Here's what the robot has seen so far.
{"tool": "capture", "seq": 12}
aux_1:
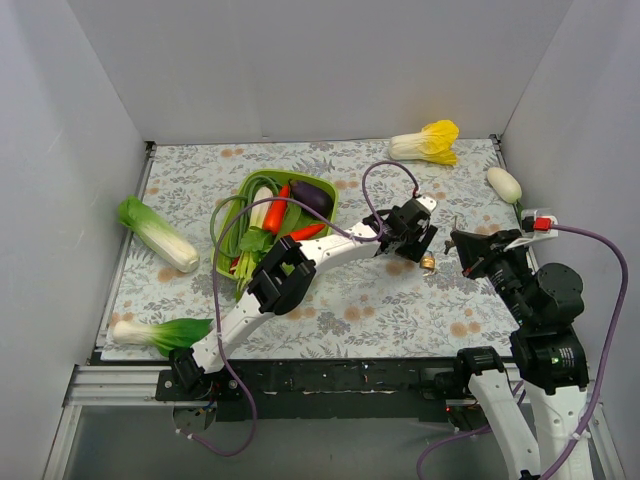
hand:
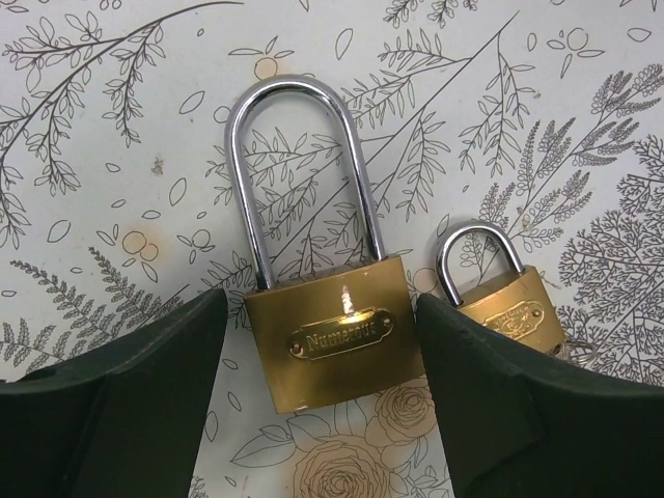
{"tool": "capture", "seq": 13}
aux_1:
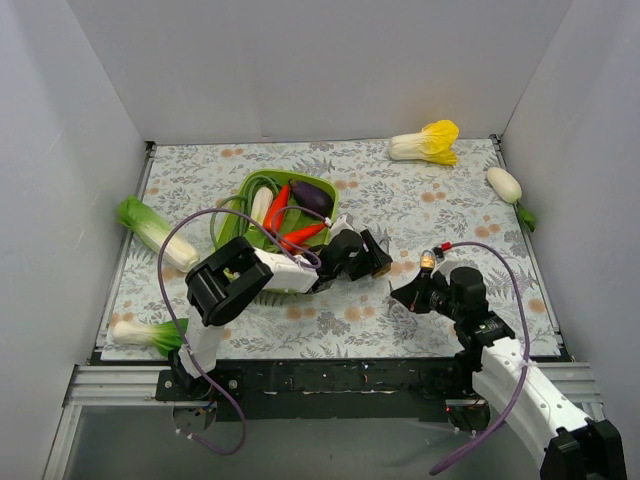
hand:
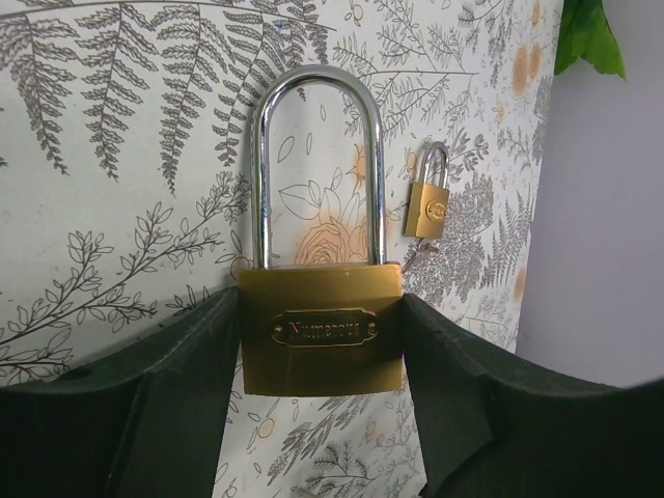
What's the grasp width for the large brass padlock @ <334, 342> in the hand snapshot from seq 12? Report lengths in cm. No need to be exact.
5 cm
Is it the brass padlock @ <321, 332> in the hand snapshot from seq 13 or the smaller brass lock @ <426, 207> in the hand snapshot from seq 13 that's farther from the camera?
the smaller brass lock
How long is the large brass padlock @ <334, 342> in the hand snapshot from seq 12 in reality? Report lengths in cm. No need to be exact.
12 cm
